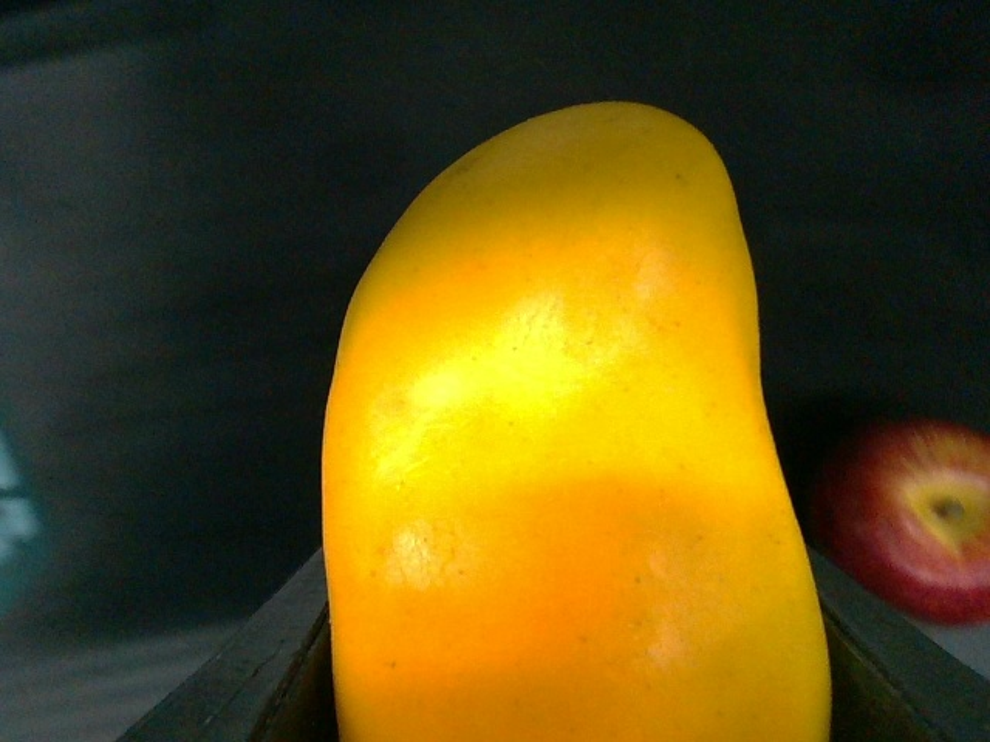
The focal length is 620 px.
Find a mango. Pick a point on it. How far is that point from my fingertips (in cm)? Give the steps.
Where the fingertips would meet: pixel (543, 516), depth ≈ 10.0 cm
Mango: pixel (559, 447), depth ≈ 6.3 cm
Ahead = object depth - fingertip depth = 6.3 - 10.0 = -3.7 cm
Right of the fingertips ≈ -0.1 cm
Down from the fingertips ≈ -1.5 cm
Total distance = sqrt(ahead^2 + right^2 + down^2) = sqrt((-3.7)^2 + (-0.1)^2 + (-1.5)^2) = 4.0 cm
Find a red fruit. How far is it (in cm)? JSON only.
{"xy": [911, 517], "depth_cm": 20.9}
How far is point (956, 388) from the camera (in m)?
0.284
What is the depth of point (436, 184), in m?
0.080
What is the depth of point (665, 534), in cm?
6.2
